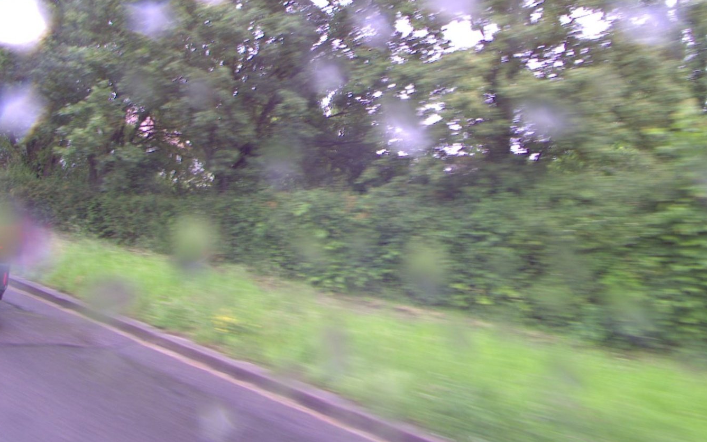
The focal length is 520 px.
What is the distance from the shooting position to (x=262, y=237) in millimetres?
12559

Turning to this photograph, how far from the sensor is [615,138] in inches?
364

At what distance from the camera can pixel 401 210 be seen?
1041cm

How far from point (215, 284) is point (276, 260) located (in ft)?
14.8

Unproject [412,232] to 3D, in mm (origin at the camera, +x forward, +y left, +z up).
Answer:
(10449, -1180, -230)

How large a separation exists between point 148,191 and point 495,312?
12251 millimetres

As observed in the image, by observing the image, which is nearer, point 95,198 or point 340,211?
point 340,211

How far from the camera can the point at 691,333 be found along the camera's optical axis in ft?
24.6

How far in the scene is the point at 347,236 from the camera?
11.2 m

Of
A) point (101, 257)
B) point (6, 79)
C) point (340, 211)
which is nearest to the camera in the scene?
point (101, 257)

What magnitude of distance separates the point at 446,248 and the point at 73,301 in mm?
6223

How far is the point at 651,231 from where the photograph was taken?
7.89m

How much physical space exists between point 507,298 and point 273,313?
427cm

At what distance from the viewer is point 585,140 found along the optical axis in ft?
30.3

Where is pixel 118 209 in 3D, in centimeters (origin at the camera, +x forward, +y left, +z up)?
(1632, 723, 34)

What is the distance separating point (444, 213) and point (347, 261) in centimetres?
227

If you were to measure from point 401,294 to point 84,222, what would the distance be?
11968 millimetres

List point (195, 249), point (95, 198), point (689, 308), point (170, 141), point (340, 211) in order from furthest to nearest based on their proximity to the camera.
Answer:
1. point (170, 141)
2. point (95, 198)
3. point (195, 249)
4. point (340, 211)
5. point (689, 308)

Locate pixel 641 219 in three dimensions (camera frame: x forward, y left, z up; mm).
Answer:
(8208, -4599, 27)

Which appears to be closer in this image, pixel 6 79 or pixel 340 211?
pixel 340 211

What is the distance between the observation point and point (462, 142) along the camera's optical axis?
9620 millimetres

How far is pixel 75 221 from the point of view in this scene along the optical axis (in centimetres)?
1737
